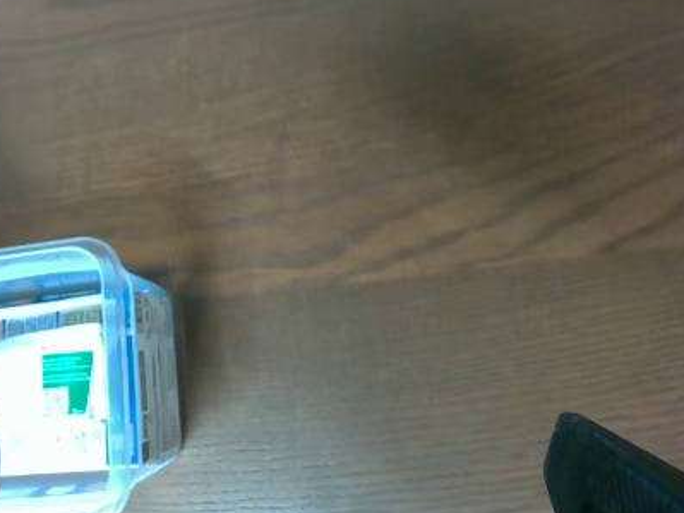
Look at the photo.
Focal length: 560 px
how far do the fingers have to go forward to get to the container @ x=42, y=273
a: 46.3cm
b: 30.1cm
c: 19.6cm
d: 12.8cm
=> c
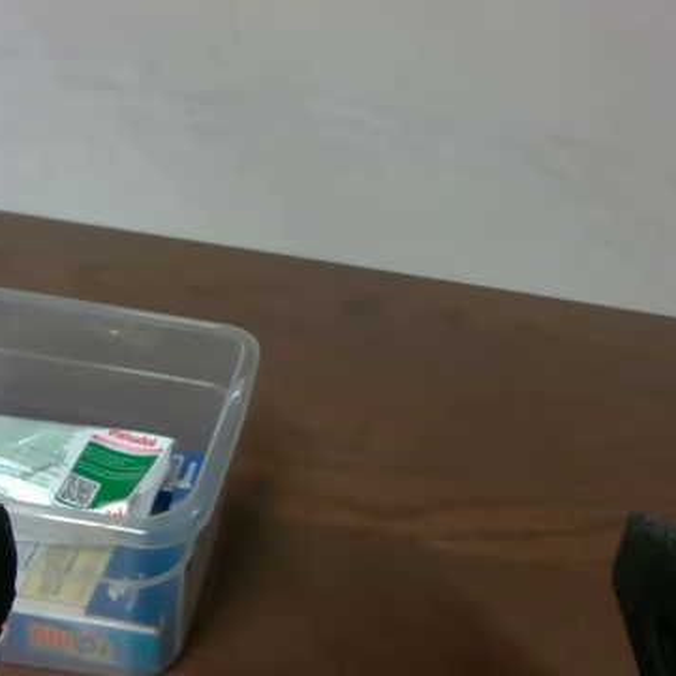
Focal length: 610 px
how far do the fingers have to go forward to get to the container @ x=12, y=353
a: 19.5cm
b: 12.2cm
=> a
